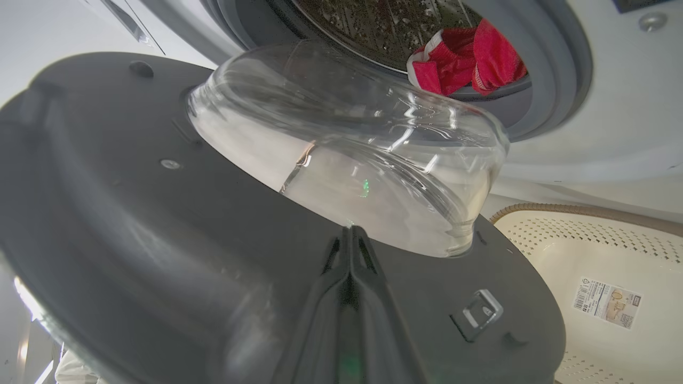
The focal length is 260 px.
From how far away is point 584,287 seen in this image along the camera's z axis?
0.390m

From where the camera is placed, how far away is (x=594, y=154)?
0.273m

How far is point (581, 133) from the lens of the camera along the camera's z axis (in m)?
0.253

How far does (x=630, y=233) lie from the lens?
0.339 metres

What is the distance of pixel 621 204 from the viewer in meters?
0.334

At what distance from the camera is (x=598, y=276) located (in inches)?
15.17

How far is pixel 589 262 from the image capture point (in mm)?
381

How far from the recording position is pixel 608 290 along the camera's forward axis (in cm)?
38.7

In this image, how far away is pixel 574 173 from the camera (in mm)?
314
